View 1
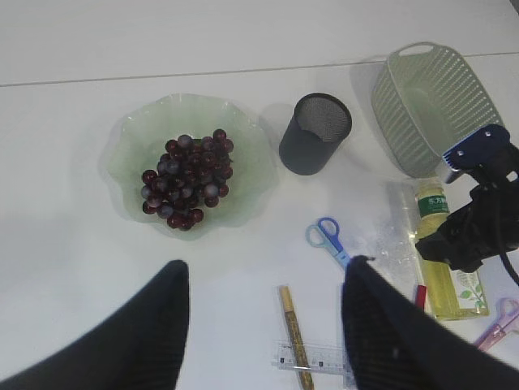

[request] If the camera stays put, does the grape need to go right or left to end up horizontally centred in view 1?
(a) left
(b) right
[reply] (b) right
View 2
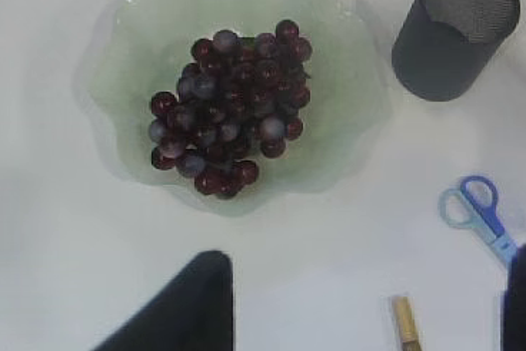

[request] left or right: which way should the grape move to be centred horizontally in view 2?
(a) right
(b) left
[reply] (a) right
